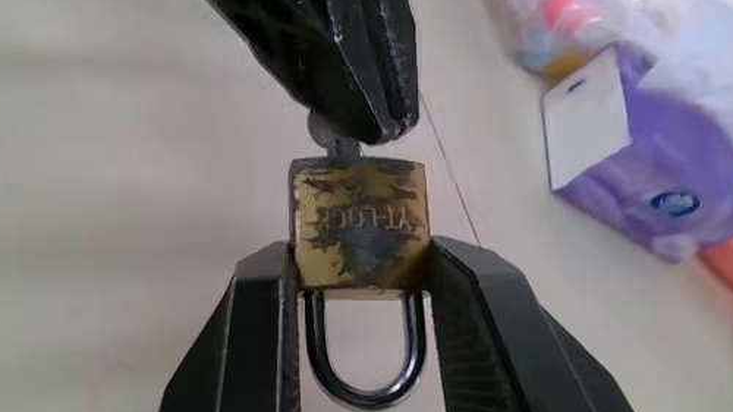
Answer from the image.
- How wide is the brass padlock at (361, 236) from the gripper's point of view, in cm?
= 2.3
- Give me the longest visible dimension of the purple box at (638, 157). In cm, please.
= 13.7
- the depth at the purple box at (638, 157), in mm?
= 322
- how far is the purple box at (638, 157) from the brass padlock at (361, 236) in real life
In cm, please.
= 28.8
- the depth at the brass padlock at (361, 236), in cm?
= 9.9
